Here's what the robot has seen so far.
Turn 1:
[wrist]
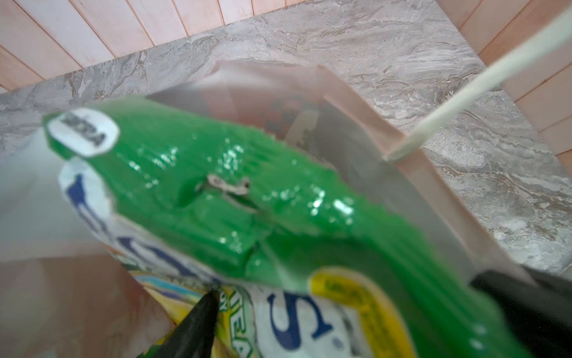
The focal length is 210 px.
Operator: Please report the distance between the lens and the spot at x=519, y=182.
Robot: 33.9 centimeters
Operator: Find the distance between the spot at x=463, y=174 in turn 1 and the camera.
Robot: 34.3 centimeters
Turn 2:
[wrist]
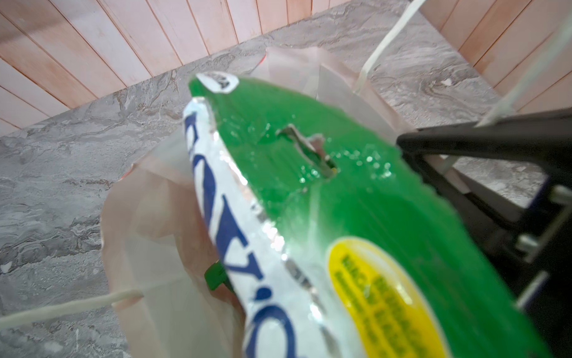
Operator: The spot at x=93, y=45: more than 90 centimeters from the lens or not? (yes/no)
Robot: No
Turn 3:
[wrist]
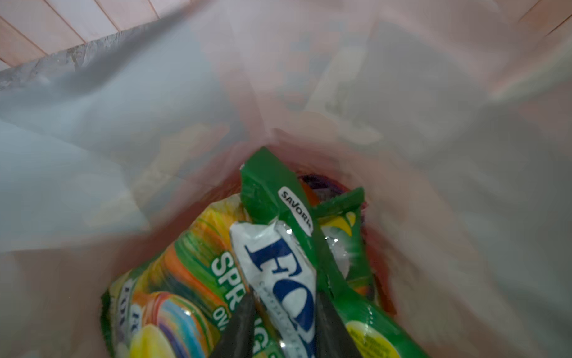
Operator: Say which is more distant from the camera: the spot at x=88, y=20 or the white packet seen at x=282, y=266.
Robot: The spot at x=88, y=20
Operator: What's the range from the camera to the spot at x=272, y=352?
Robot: 7.8 centimeters
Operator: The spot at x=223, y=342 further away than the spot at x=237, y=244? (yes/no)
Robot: No
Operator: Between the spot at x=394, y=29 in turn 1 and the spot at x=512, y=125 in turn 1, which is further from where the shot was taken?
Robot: The spot at x=394, y=29 in turn 1
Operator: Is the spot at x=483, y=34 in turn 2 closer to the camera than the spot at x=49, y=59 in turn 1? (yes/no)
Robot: No
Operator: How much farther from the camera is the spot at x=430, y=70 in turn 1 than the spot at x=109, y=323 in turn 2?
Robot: 7.3 centimeters
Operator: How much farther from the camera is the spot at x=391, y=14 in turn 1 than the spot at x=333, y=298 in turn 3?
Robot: 35.3 centimeters
